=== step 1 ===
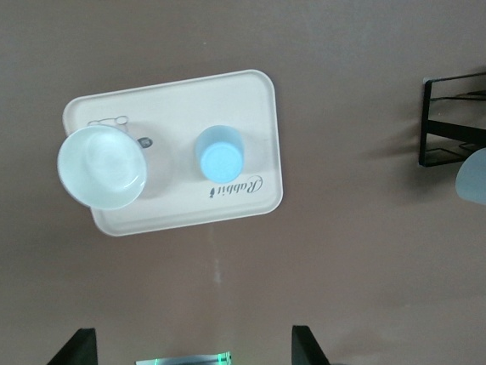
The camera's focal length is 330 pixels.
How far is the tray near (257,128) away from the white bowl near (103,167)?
237 millimetres
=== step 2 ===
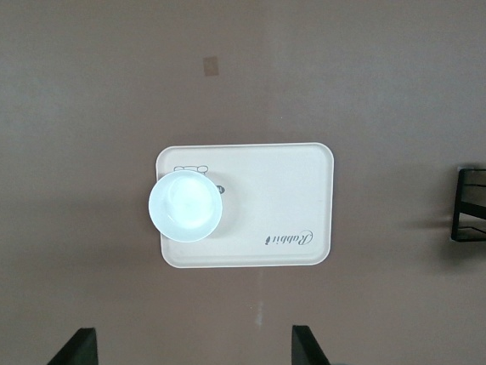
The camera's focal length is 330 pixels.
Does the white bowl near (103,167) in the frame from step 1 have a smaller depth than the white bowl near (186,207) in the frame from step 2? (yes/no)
Yes
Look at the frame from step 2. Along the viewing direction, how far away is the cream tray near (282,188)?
582 millimetres
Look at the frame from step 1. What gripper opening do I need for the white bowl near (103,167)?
120 millimetres
